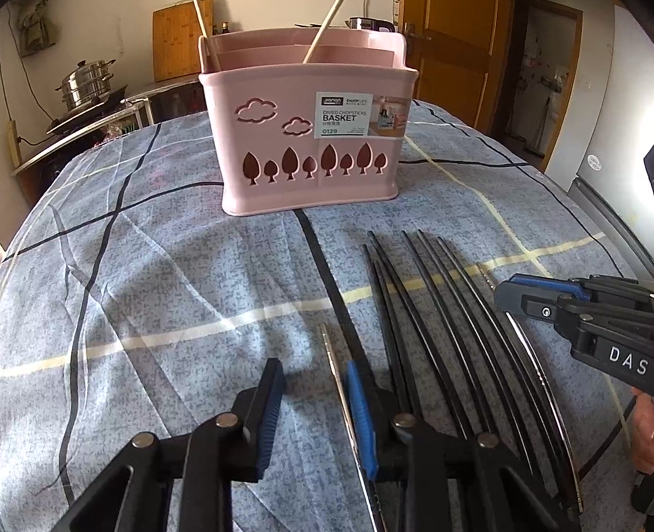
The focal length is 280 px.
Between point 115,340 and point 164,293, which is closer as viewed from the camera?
point 115,340

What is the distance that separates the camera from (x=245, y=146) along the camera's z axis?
6.83 inches

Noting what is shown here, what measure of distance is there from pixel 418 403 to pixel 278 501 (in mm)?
74

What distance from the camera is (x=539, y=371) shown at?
122 millimetres

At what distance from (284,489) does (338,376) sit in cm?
5.7

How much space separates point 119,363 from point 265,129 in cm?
16.7

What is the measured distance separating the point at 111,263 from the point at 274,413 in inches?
6.56

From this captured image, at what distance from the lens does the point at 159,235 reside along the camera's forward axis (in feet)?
0.602

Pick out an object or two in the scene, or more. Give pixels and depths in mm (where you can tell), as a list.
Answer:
- steel pot (86,82)
- checked tablecloth (157,277): 154 mm
- pink chopstick basket (308,162): 196 mm
- metal chopstick (336,369): 125 mm
- wooden cutting board (182,39)

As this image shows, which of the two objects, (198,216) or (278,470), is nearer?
(278,470)

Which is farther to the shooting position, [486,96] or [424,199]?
[486,96]

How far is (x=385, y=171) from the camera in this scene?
215 mm

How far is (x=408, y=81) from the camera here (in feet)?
0.523

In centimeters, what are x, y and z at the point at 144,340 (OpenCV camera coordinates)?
(-9.8, 3.8, 12.5)

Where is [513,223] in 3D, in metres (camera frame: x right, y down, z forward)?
(0.173, -0.043, 0.218)

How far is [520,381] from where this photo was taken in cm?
11.9

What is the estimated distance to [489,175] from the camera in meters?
0.285

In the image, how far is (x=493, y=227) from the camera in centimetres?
20.9
